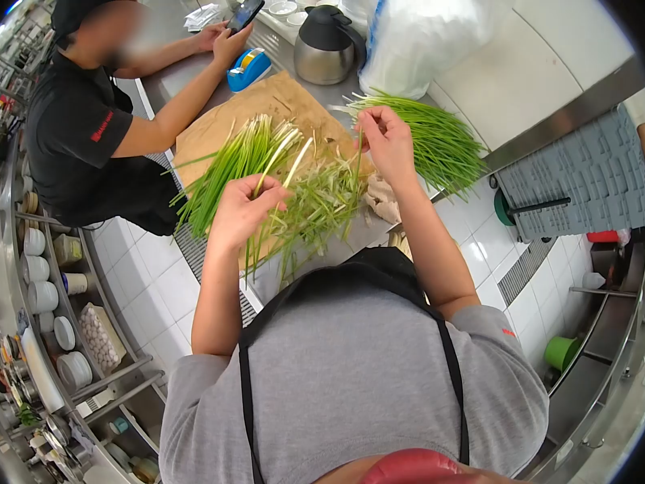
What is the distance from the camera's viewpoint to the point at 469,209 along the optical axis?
4.627 ft

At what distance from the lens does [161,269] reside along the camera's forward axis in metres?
1.306

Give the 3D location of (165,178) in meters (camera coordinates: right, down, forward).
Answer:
(-0.635, -0.264, 0.839)

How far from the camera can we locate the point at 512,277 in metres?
1.426

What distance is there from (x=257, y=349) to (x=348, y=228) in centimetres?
30.7

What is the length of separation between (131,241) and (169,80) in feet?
4.229

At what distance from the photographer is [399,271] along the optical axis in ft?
1.562

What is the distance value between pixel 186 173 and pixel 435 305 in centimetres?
53.7

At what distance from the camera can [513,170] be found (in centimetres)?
112.9

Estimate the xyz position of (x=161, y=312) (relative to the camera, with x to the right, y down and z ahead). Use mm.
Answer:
(-1029, 449, 1302)

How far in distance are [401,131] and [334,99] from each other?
335 millimetres

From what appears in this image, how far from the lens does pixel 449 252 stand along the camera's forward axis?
0.307 metres

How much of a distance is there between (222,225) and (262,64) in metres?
0.433

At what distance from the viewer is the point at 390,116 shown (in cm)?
27.9

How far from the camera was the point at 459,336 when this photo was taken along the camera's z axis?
0.658 feet

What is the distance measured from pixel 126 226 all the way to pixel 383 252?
1.718 meters

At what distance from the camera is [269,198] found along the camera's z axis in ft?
0.867

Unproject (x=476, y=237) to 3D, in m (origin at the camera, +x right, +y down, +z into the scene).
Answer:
(1.067, -0.038, 1.473)
